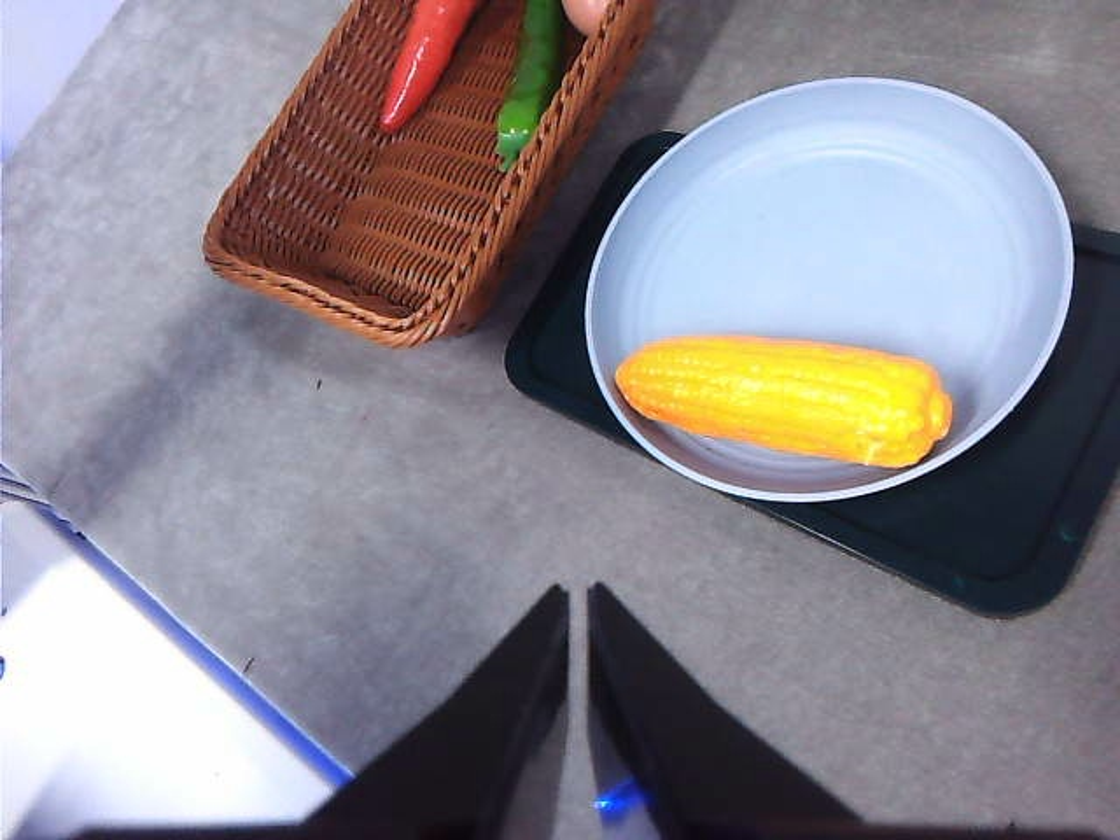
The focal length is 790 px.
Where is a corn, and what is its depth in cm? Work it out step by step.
Pixel: (807, 398)
Endpoints: (621, 367), (951, 420)
Apparent size = √((951 − 621)² + (420 − 367)²) = 334 px
True size ≈ 13.2 cm
Distance from the camera = focal length × true size / apparent size = 790 × 13.2 / 334 = 31.2 cm
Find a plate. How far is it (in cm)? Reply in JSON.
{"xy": [849, 210], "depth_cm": 36.2}
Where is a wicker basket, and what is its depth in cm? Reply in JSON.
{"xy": [382, 235], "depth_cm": 46.7}
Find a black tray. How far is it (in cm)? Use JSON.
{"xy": [989, 532], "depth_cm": 29.5}
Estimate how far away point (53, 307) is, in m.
0.59
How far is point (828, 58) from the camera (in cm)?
40.6
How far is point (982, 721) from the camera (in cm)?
27.9
